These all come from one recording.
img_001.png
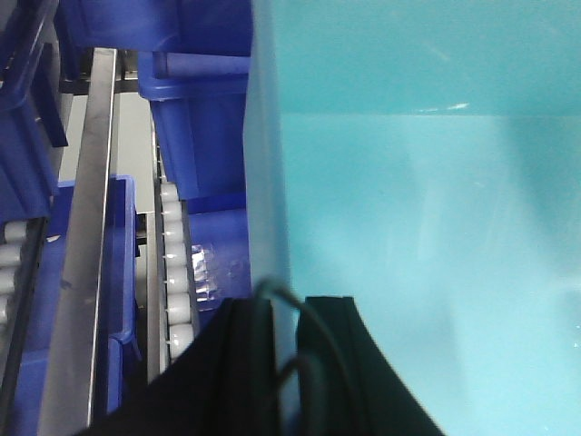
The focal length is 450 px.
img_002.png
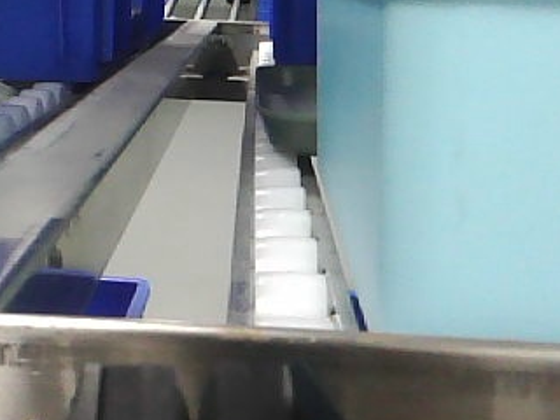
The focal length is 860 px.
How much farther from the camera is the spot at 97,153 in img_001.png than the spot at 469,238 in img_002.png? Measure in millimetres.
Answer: 305 millimetres
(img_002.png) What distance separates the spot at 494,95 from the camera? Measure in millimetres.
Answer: 226 millimetres
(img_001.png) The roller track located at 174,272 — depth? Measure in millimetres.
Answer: 501 millimetres
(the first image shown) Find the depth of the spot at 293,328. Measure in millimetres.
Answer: 104 millimetres
